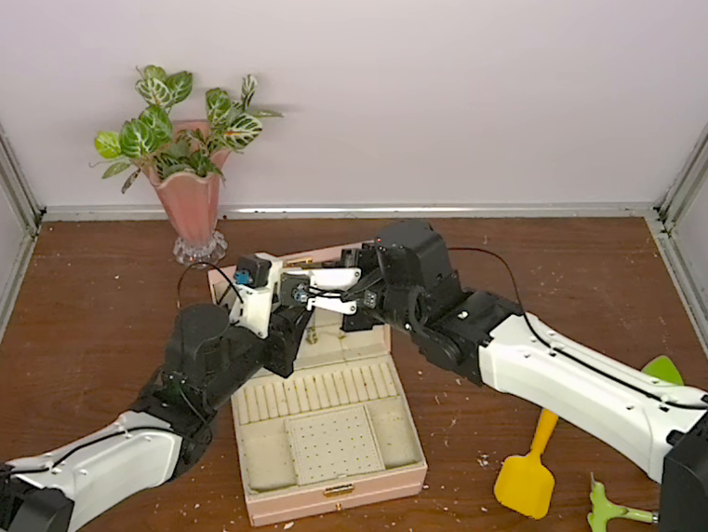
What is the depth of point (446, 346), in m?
0.628
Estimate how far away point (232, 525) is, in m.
0.877
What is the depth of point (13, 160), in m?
1.178
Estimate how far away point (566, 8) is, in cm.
100.2
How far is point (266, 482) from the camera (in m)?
0.862
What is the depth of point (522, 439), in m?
0.950
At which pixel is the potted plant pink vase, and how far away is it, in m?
(184, 160), 1.034 m
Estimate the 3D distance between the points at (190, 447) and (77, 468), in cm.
15.5
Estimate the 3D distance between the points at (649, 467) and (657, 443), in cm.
2.8
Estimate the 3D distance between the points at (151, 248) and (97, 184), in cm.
26.3
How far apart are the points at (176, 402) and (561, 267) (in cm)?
74.8
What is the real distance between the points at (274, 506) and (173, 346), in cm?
30.0
